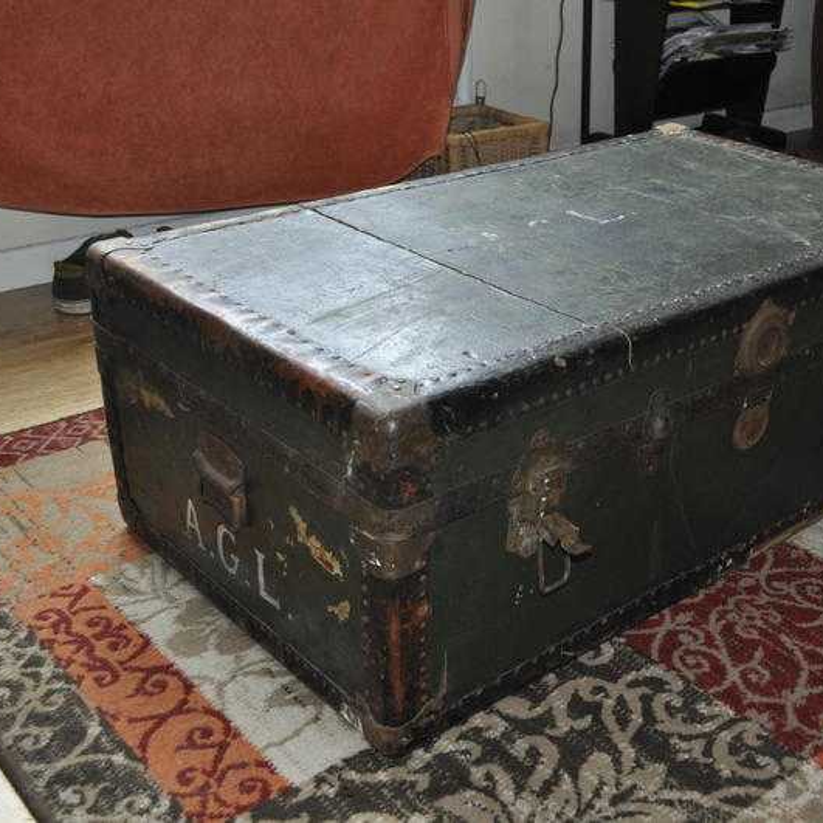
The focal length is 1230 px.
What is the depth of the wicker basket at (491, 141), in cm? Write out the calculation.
Edges: (446, 143), (549, 126)
Actual size ≈ 23.3 cm
Apparent size = √((549 - 446)² + (143 - 126)²) = 104 px
Depth = focal length · actual size / apparent size = 1230 · 23.3 / 104 = 275.6 cm
